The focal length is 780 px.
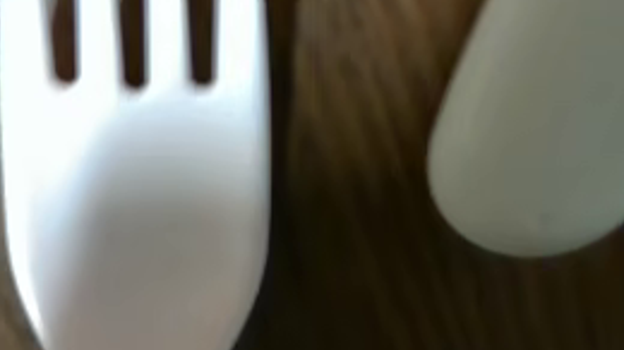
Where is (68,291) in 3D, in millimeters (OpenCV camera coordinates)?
(-24, 11, 74)

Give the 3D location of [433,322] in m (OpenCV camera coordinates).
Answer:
(0.013, 0.017, 0.089)

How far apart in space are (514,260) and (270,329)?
0.091 feet

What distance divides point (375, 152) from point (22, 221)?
0.117 ft

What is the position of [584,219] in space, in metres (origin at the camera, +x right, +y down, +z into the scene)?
(0.026, 0.004, 0.080)

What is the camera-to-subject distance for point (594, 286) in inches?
3.56

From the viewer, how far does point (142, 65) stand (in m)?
0.071

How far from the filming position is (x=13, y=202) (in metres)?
0.072

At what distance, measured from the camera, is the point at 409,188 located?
8.3cm

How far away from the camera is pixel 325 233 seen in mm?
83

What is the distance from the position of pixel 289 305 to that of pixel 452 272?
0.018 m

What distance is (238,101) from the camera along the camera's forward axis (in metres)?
0.072

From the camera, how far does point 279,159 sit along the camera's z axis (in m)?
0.079

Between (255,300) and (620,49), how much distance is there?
43 mm

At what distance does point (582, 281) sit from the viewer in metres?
0.090

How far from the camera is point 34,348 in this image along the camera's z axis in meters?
0.084

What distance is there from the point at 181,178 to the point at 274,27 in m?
0.017
